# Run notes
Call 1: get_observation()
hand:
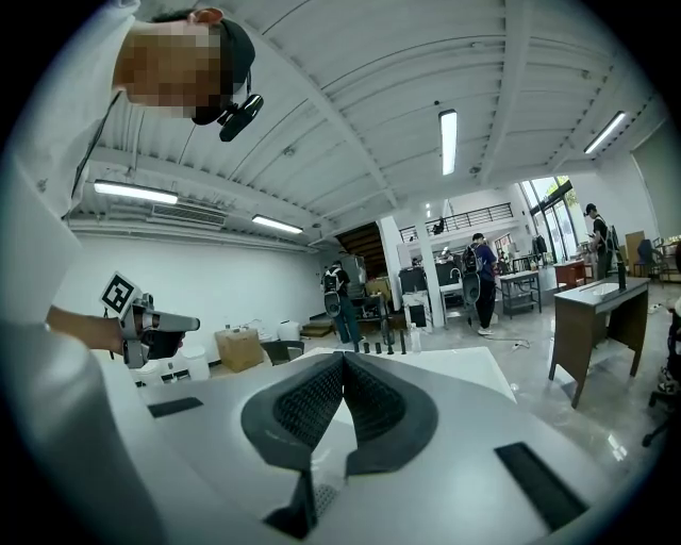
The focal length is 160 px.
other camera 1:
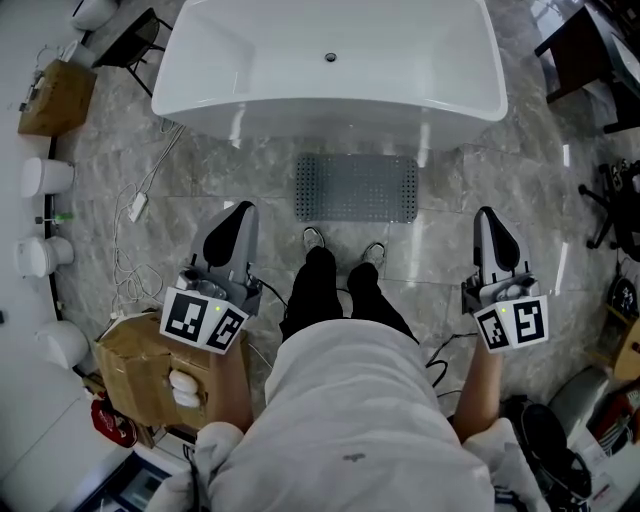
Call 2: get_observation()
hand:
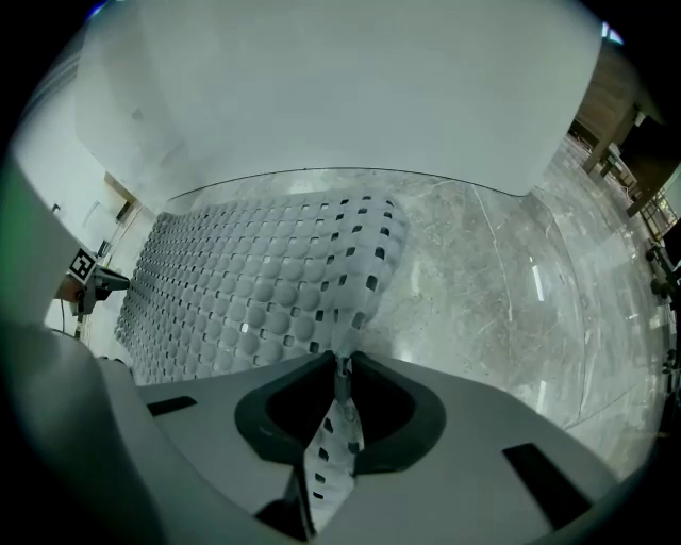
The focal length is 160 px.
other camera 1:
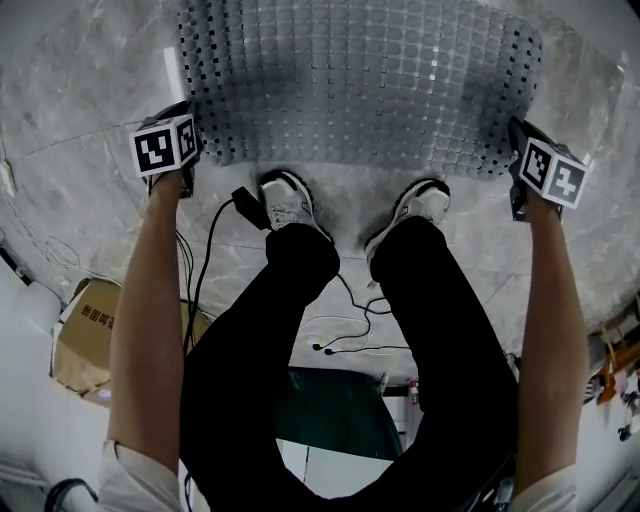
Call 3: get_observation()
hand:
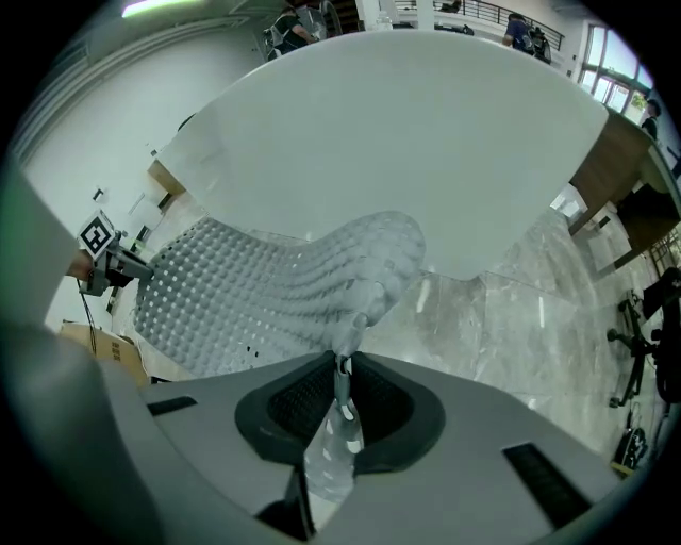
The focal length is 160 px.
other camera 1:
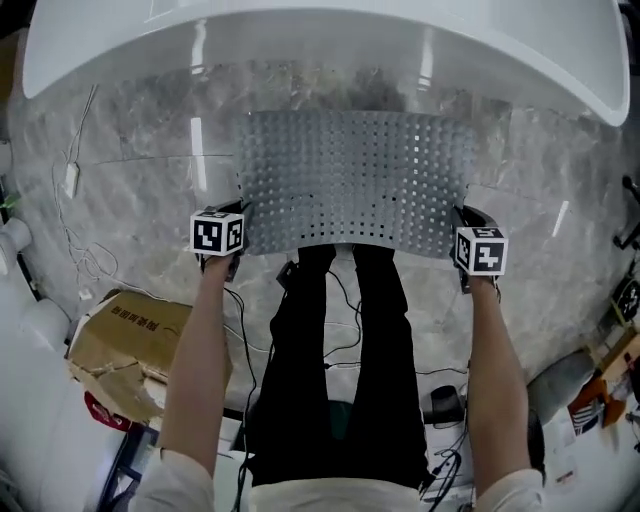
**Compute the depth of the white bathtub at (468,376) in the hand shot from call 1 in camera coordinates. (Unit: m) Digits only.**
0.69

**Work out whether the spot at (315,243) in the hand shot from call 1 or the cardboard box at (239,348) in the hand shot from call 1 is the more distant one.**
spot at (315,243) in the hand shot from call 1

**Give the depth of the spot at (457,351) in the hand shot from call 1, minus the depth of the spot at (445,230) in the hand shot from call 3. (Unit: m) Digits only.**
0.54

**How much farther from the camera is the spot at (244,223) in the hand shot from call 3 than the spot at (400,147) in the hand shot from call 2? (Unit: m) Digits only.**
0.57

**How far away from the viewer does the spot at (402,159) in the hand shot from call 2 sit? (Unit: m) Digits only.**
0.20

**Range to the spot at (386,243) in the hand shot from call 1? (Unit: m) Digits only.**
3.60

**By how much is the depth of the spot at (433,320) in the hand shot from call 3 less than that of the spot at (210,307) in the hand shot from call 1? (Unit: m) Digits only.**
2.01

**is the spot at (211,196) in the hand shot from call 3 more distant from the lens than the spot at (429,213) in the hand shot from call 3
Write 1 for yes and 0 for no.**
1

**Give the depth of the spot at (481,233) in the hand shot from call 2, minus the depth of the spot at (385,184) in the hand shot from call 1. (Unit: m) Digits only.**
-2.20

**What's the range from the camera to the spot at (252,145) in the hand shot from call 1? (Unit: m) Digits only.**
1.37

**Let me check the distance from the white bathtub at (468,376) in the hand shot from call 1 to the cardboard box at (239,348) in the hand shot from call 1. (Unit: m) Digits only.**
2.94

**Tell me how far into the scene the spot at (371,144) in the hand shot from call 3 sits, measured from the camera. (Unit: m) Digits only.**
0.25

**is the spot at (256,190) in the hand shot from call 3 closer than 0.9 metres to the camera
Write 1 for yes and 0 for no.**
1

